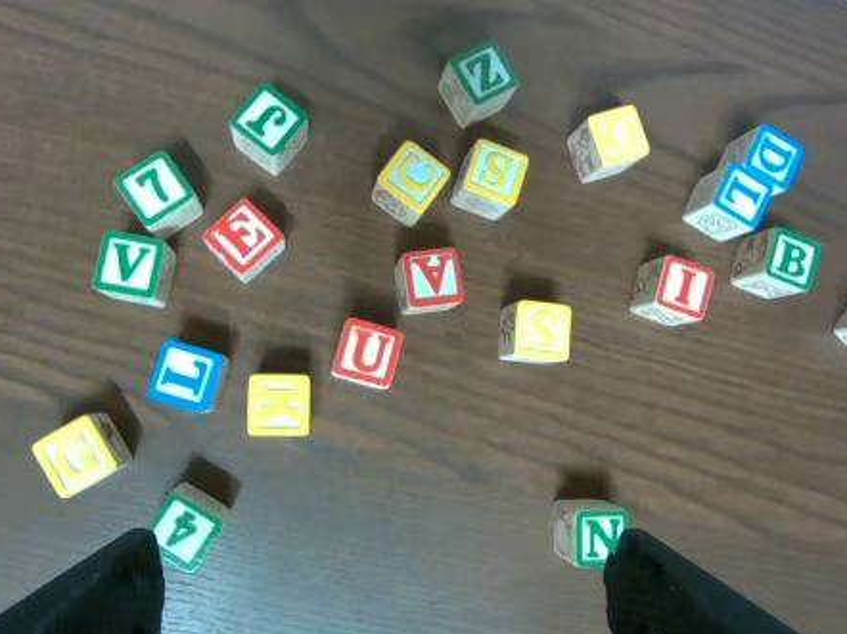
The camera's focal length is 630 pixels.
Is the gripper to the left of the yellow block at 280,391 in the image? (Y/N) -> N
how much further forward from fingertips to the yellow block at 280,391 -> Roughly 197 mm
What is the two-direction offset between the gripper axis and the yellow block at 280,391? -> Left by 49 mm, down by 85 mm
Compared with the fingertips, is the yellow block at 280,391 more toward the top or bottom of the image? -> Top
